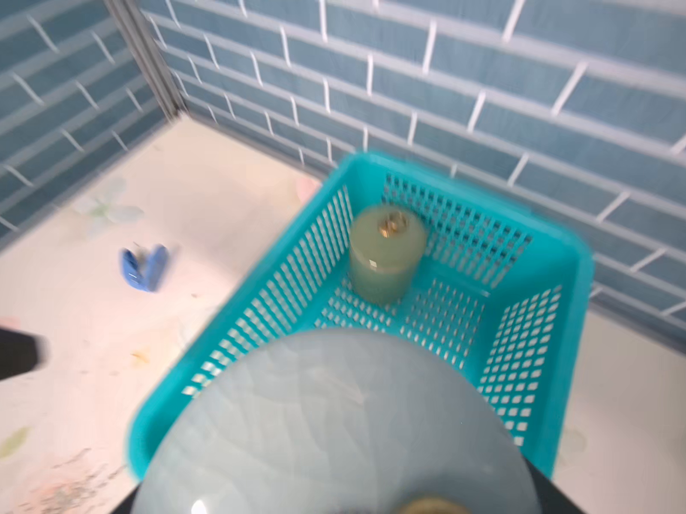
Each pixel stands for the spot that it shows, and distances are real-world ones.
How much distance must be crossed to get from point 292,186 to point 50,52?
38.4 centimetres

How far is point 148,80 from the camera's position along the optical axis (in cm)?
51.5

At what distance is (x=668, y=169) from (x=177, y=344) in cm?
53.2

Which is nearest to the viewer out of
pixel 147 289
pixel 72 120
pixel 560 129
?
pixel 560 129

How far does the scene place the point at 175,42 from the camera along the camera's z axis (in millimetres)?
506

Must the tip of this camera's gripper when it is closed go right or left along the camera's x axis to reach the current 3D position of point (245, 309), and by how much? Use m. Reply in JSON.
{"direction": "left", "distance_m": 0.089}

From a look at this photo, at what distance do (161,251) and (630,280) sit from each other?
1.968 feet

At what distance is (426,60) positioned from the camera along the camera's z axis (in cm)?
33.2

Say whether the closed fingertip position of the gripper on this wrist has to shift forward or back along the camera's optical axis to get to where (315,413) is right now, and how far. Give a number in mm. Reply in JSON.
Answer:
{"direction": "back", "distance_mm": 40}

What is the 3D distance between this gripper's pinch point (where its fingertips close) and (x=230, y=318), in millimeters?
188

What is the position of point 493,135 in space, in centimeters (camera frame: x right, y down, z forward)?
(17.1, -12.9, 34.3)

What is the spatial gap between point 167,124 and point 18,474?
1.808 ft

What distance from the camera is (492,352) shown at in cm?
35.1

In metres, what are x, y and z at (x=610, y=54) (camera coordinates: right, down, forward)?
(0.214, -0.151, 0.246)

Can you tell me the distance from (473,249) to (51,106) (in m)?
0.64

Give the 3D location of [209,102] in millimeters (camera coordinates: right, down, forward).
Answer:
(-272, -290, 578)

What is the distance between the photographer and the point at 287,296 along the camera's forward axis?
329mm

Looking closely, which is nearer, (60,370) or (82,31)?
(60,370)

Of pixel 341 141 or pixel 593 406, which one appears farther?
pixel 341 141

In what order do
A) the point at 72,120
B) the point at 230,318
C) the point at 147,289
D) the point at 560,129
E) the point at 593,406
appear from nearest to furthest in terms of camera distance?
the point at 230,318 < the point at 560,129 < the point at 593,406 < the point at 147,289 < the point at 72,120

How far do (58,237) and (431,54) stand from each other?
1.930 ft

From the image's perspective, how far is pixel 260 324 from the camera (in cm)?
32.9

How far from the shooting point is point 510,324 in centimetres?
34.9

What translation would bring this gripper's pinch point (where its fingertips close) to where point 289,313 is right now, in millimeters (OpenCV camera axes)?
(-63, 13, 260)

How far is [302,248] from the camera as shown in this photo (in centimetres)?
32.2

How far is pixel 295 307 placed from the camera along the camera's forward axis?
351 mm

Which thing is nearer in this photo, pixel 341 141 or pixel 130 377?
pixel 130 377
